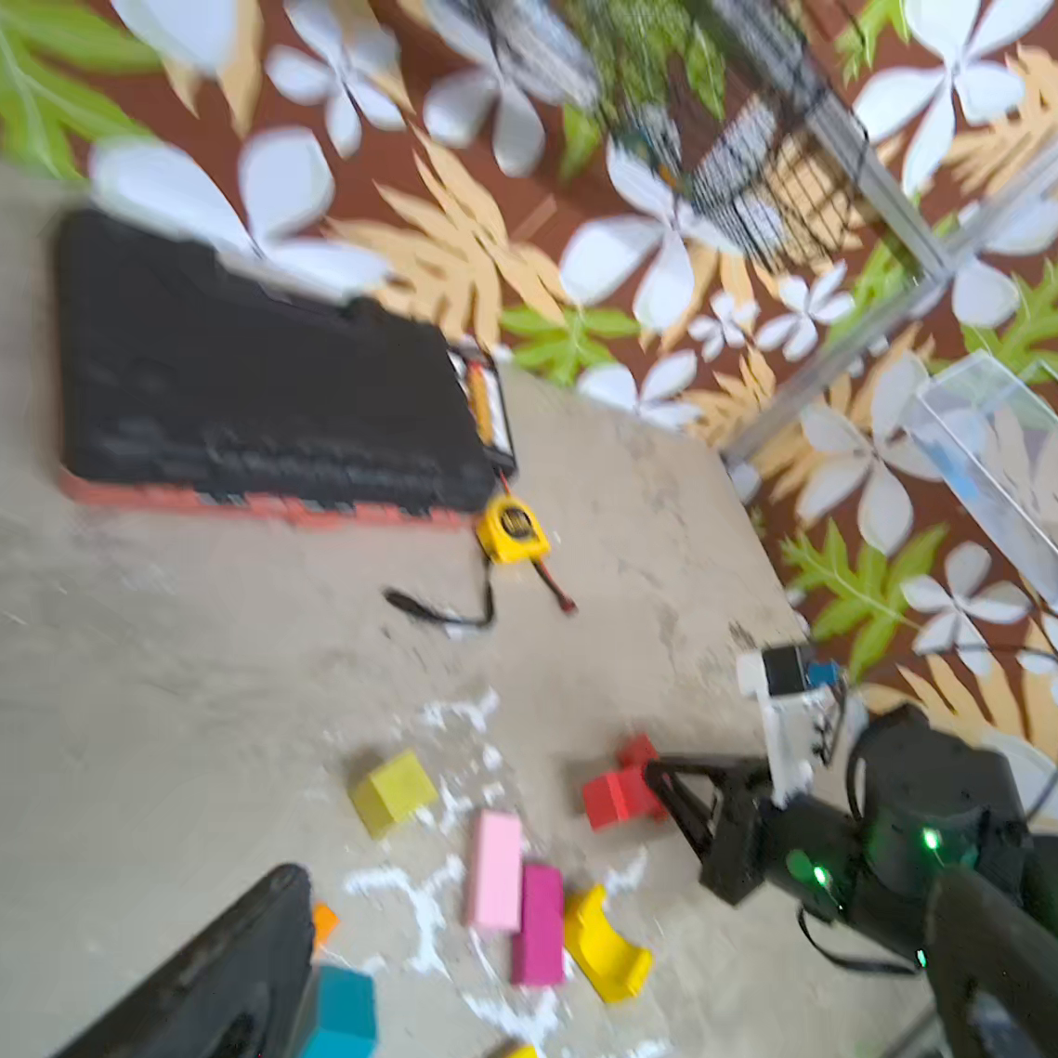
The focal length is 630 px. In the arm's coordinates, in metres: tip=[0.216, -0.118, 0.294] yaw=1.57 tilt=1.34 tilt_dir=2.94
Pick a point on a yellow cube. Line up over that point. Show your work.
Yellow cube: pixel (398, 787)
Going straight down, the gripper lands: below the image
Error right in the image ≈ 0.055 m
Error up in the image ≈ 0.134 m
Image right, in the arm's axes = (cos(yaw), sin(yaw)) = (cos(1.57), sin(1.57)) = (0.001, 1.000)
Image up, in the arm's axes = (-sin(yaw), cos(yaw)) = (-1.000, 0.001)
Move = error right × image right + error up × image up = 0.055 × (0.001, 1.000) + 0.134 × (-1.000, 0.001) = (-0.134, 0.055) m
Goal = tip + move = (0.216, -0.118) + (-0.134, 0.055) = (0.082, -0.063) m
Length of the move = √((-0.134)² + 0.055²) = 0.145 m
Lined up before the move (within 0.02 m)? 0.145 ≥ 0.02, so no
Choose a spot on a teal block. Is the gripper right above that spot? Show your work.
Teal block: pixel (342, 996)
Going straight down, the gripper lands: below the image
Error right in the image ≈ 0.058 m
Error up in the image ≈ 0.044 m
Image right, in the arm's axes = (cos(yaw), sin(yaw)) = (cos(1.57), sin(1.57)) = (0.001, 1.000)
Image up, in the arm's axes = (-sin(yaw), cos(yaw)) = (-1.000, 0.001)
Move = error right × image right + error up × image up = 0.058 × (0.001, 1.000) + 0.044 × (-1.000, 0.001) = (-0.044, 0.058) m
Goal = tip + move = (0.216, -0.118) + (-0.044, 0.058) = (0.172, -0.060) m
Length of the move = √((-0.044)² + 0.058²) = 0.073 m
Lined up (within 0.02 m)? 0.073 ≥ 0.02, so no
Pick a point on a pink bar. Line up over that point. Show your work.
Pink bar: pixel (541, 922)
Going straight down, the gripper lands: below the image
Error right in the image ≈ 0.167 m
Error up in the image ≈ 0.092 m
Image right, in the arm's axes = (cos(yaw), sin(yaw)) = (cos(1.57), sin(1.57)) = (0.001, 1.000)
Image up, in the arm's axes = (-sin(yaw), cos(yaw)) = (-1.000, 0.001)
Move = error right × image right + error up × image up = 0.167 × (0.001, 1.000) + 0.092 × (-1.000, 0.001) = (-0.092, 0.167) m
Goal = tip + move = (0.216, -0.118) + (-0.092, 0.167) = (0.124, 0.049) m
Length of the move = √((-0.092)² + 0.167²) = 0.191 m
Lined up before the move (within 0.02 m)? 0.191 ≥ 0.02, so no
